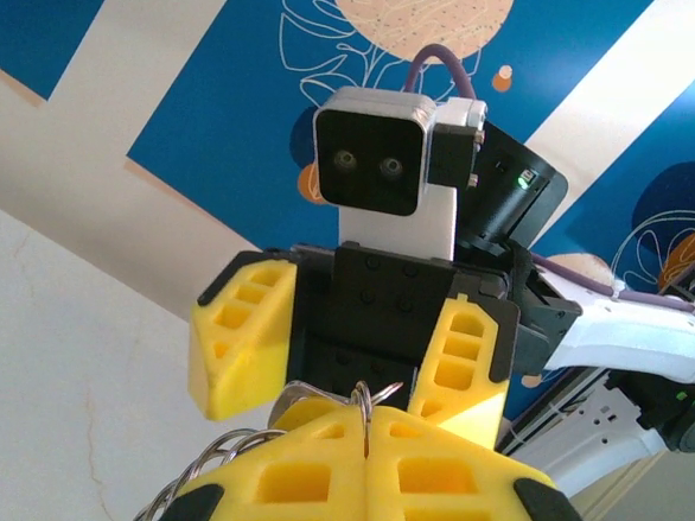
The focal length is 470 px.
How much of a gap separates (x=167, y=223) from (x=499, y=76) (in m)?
0.504

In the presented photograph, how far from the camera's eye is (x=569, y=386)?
0.780 m

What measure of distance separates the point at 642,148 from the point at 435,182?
2.092ft

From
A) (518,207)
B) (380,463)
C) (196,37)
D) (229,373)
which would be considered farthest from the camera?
(196,37)

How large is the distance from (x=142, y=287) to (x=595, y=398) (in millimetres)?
618

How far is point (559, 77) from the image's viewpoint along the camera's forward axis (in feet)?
2.030

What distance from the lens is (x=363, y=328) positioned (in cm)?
20.0

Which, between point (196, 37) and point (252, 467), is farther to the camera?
point (196, 37)

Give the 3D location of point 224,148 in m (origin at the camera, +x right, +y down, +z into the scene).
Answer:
(-0.167, -0.152, 0.638)

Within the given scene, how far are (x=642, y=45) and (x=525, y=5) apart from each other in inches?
6.82

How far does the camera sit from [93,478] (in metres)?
0.409

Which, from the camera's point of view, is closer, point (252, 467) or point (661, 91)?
point (252, 467)

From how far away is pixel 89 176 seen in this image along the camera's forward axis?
0.643m

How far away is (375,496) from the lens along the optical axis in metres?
0.061

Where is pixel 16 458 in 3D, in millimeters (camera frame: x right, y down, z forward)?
(-268, 160, 382)

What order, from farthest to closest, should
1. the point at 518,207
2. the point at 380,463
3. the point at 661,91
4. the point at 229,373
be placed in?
the point at 661,91 > the point at 518,207 > the point at 229,373 > the point at 380,463

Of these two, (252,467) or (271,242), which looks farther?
(271,242)

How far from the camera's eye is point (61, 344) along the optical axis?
0.494 m

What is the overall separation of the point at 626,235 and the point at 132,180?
0.741 metres

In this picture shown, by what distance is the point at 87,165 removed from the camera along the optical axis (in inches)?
25.11

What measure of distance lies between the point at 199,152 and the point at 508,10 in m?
0.445

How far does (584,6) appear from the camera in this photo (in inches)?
23.08

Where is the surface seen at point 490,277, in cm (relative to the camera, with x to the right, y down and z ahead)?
(5.4, 0.6, 17.6)
